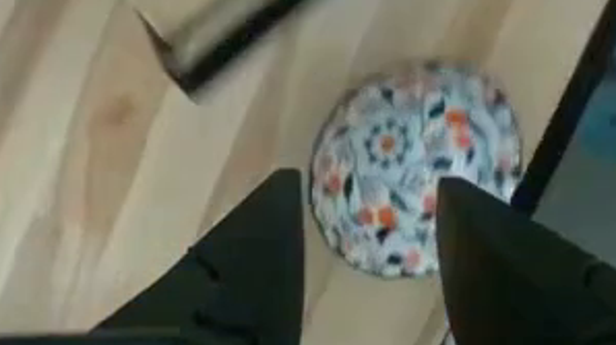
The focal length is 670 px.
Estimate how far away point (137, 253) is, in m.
0.385
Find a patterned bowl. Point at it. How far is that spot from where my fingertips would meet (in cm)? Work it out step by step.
Where the fingertips would meet: pixel (379, 202), depth ≈ 11.0 cm
Patterned bowl: pixel (420, 129), depth ≈ 39.2 cm
Forward = object depth − fingertip depth = 39.2 − 11.0 = 28.2 cm
Right of the fingertips ≈ 5.0 cm
Down from the fingertips ≈ 0.7 cm
Distance = √(forward² + right² + down²) = √(28.2² + 5.0² + 0.7²) = 28.6 cm
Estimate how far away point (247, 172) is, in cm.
40.3
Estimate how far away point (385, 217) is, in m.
0.391
